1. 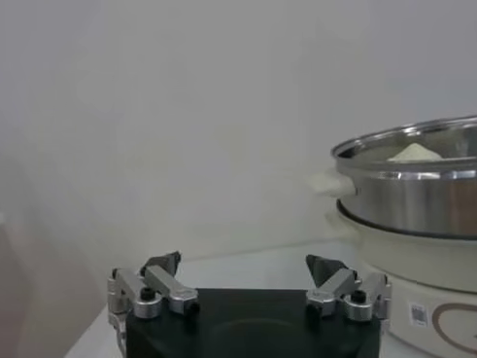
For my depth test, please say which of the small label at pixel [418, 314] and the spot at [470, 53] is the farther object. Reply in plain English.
Checking the small label at pixel [418, 314] against the spot at [470, 53], the farther from the camera turns out to be the spot at [470, 53].
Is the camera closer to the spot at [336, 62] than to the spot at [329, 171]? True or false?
false
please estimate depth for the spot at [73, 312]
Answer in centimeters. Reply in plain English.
The spot at [73, 312] lies at roughly 80.0 centimetres from the camera.
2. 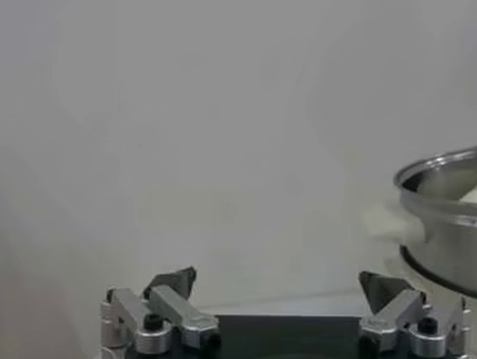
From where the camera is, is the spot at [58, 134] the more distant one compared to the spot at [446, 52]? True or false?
true
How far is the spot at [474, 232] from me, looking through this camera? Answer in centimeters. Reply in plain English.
The image puts the spot at [474, 232] at a depth of 28.7 centimetres.
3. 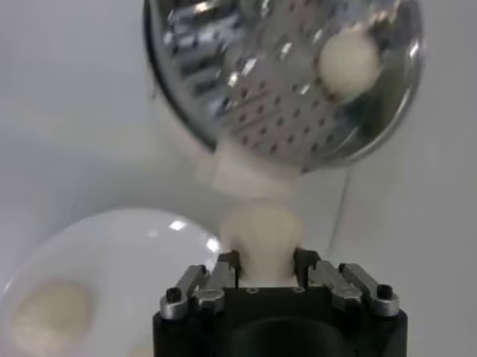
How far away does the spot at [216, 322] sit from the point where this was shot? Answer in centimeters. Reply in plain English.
The spot at [216, 322] is at a depth of 14.0 centimetres.
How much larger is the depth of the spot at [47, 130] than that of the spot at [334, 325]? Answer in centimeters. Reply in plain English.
How much farther the spot at [47, 130] is than the spot at [334, 325] from the camera: 28.8 centimetres.
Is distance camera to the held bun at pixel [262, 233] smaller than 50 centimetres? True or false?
true
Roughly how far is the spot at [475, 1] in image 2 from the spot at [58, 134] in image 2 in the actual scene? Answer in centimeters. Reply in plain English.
The vector from the spot at [475, 1] in image 2 to the spot at [58, 134] in image 2 has a length of 65.9 centimetres.
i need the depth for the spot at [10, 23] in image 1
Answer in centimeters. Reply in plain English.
The estimated depth of the spot at [10, 23] in image 1 from the camera is 63.9 centimetres.
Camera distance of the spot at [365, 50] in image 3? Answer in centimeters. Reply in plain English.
The range from the camera to the spot at [365, 50] in image 3 is 35.4 centimetres.
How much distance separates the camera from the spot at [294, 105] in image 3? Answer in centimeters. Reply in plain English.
The spot at [294, 105] in image 3 has a depth from the camera of 37.6 centimetres.
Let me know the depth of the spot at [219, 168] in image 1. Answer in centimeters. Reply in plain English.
The camera sees the spot at [219, 168] in image 1 at a depth of 66.7 centimetres.
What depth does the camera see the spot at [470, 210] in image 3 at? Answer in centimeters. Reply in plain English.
The spot at [470, 210] in image 3 lies at roughly 61.7 centimetres from the camera.
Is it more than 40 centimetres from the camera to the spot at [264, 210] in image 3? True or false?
false
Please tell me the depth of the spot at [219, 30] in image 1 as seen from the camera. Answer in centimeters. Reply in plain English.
From where the picture was taken, the spot at [219, 30] in image 1 is about 60.5 centimetres away.
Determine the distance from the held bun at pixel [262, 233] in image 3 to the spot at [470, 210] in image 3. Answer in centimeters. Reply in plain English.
Measured in 3D, the distance from the held bun at pixel [262, 233] in image 3 to the spot at [470, 210] in image 3 is 59.6 centimetres.
